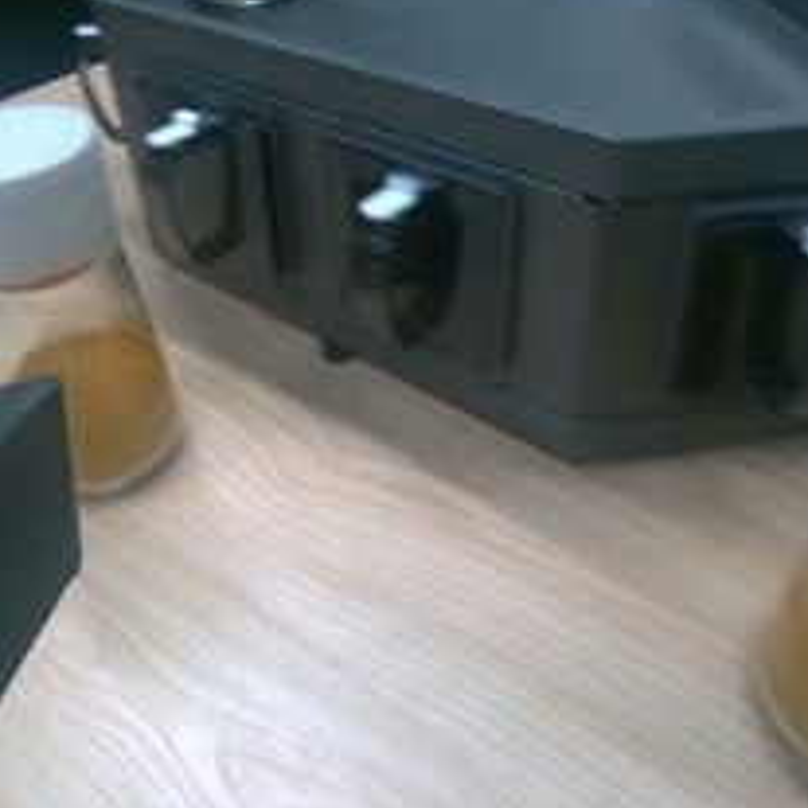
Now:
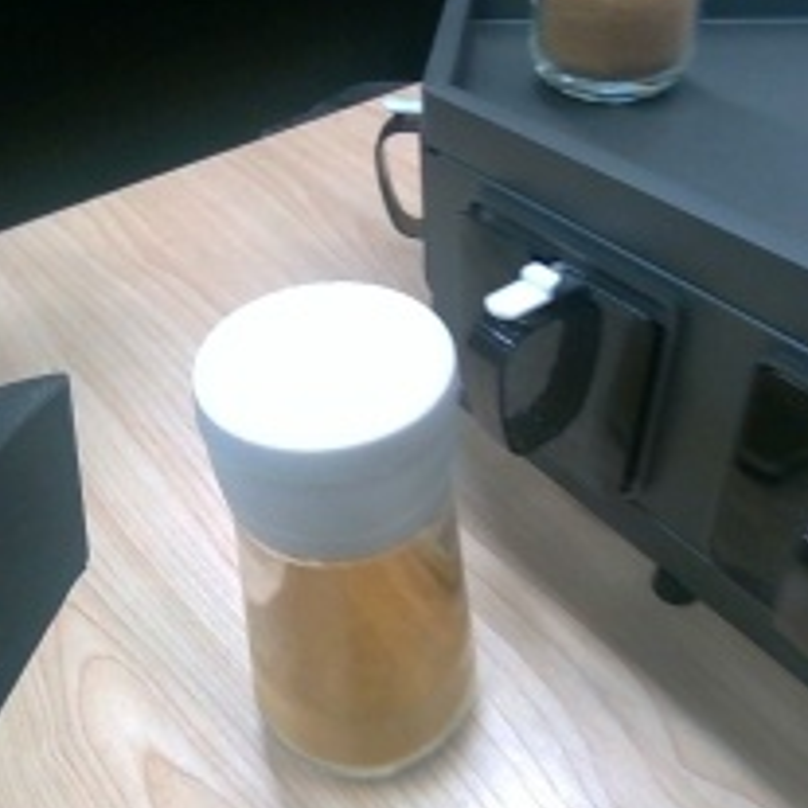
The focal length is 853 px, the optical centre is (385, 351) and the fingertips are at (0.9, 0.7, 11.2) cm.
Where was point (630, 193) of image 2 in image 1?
[238, 43]
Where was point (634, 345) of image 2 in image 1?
[258, 158]
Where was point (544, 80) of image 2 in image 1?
out of view
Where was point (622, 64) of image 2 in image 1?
out of view
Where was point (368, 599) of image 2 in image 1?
[88, 360]
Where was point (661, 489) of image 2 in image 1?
[307, 274]
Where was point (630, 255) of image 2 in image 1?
[243, 90]
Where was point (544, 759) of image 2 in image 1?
[238, 465]
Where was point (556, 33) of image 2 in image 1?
out of view
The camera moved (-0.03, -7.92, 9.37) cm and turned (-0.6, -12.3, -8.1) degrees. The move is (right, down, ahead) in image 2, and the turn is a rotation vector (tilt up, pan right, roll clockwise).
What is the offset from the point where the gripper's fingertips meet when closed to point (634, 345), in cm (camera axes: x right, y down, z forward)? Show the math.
Match in image 1: (258, 158)
Lens distortion: small
With the camera's turn undone = (258, 158) rotated by (0.6, 12.3, 8.1) degrees = (470, 147)
Parallax in y = 147 - 345 = -198 px
Pixels from centre = 147 - 351 = -204 px
Depth = (focal length × move down - pixels from centre × move ahead) / parallax = (853 × (-7.92) - (-204) × 9.37) / (-198) = (-6755.76 - (-1911.48)) / (-198) = -4844.28 / (-198) = 24.5 cm
Right of the camera = (x - centre x) × depth / focal length = (634 - 385) × 24.5 / 853 = 7.2 cm
Down from the camera = (y - centre y) × depth / focal length = (345 - 351) × 24.5 / 853 = -0.2 cm
From the fingertips = (right, down, depth) - fingertips = (7.2, -0.2, 24.5) - (0.9, 0.7, 11.2) = (6.3, -0.9, 13.3) cm
If I closed now, would that point be between the fingertips? no
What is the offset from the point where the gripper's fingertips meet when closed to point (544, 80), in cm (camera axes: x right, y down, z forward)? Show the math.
Match in image 1: out of view, so can't triangulate
Depth ≈ 31.4 cm
Right of the camera = (x - centre x) × depth / focal length = (544 - 385) × 31.4 / 853 = 5.9 cm
Down from the camera = (y - centre y) × depth / focal length = (80 - 351) × 31.4 / 853 = -10.0 cm
From the fingertips = (right, down, depth) - fingertips = (5.9, -10.0, 31.4) - (0.9, 0.7, 11.2) = (5.0, -10.7, 20.2) cm
If I closed now, would that point be between the fingertips? no
